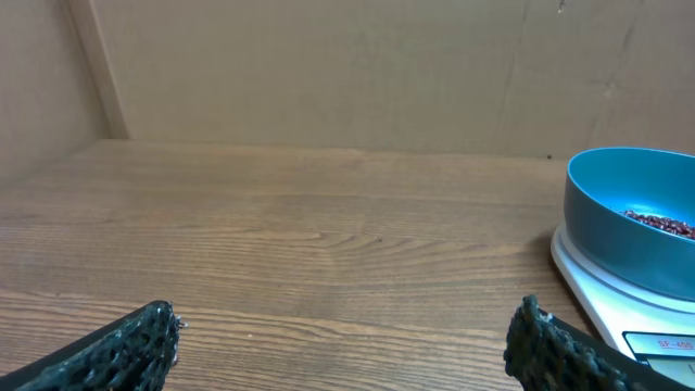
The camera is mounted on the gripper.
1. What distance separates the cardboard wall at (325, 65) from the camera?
About 21.9 in.
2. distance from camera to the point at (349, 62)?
About 21.7 in.
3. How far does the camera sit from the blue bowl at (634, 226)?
About 9.8 in.
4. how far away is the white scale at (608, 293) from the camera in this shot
About 11.5 in.
